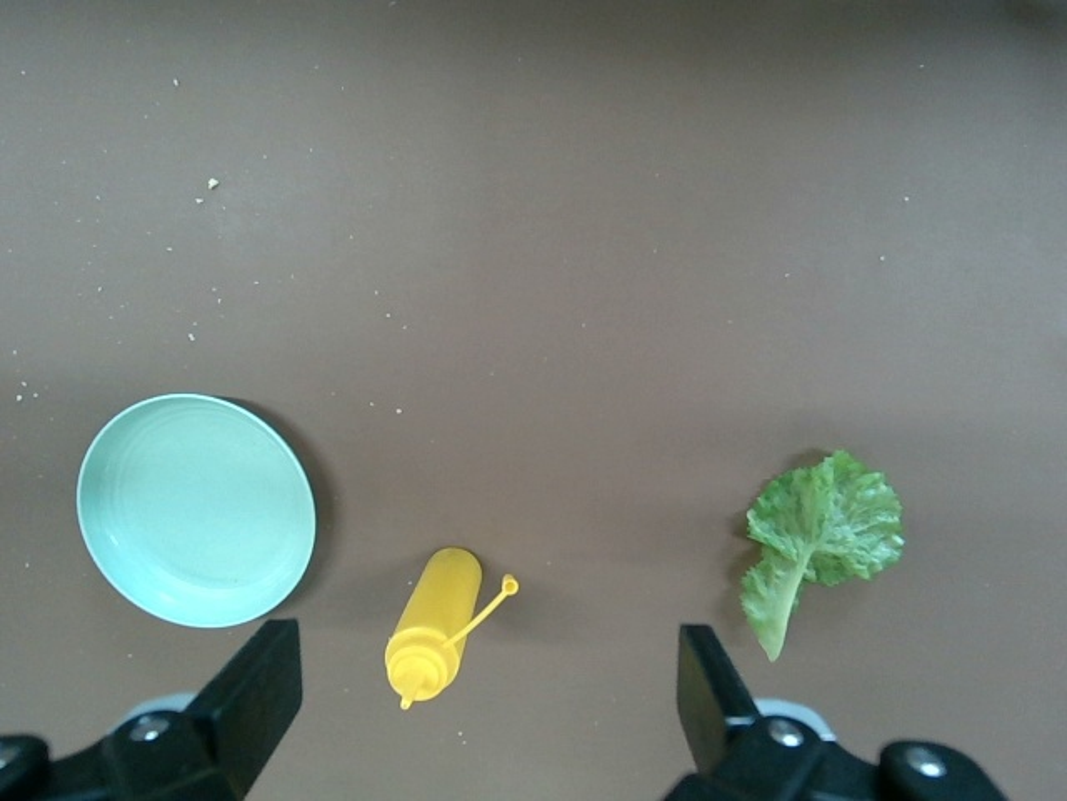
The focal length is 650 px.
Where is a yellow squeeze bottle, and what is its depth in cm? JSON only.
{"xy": [424, 651], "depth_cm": 39.9}
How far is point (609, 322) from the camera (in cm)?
50.6
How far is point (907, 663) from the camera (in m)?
0.544
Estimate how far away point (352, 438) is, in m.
0.531
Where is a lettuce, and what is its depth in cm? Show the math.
Position in the image: (824, 521)
Edges: (742, 595), (885, 480)
Span in the image = √((885 - 742)² + (595 - 480)²) = 184 px
Real span ≈ 14.6 cm
Depth = focal length · real span / span in the image = 650 · 14.6 / 184 = 51.6 cm
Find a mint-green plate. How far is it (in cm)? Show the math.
Position in the image: (194, 493)
Edges: (79, 510), (314, 510)
Span in the image = 314 - 79 = 235 px
Real span ≈ 19.7 cm
Depth = focal length · real span / span in the image = 650 · 19.7 / 235 = 54.5 cm
